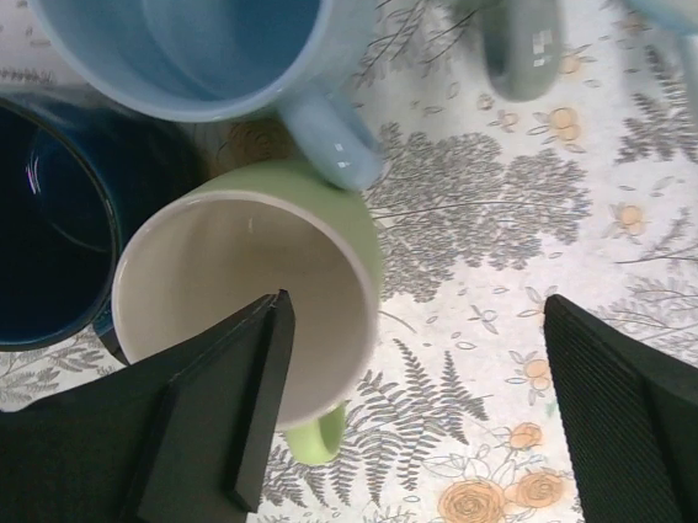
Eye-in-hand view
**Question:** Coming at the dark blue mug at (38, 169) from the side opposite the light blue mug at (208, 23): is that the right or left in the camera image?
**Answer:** Left

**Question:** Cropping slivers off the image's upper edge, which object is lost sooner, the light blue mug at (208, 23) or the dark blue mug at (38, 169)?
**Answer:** The light blue mug

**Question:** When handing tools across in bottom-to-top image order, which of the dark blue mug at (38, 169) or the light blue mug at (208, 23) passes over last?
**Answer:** The light blue mug

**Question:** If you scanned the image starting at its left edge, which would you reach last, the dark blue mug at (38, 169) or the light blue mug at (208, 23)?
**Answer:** The light blue mug

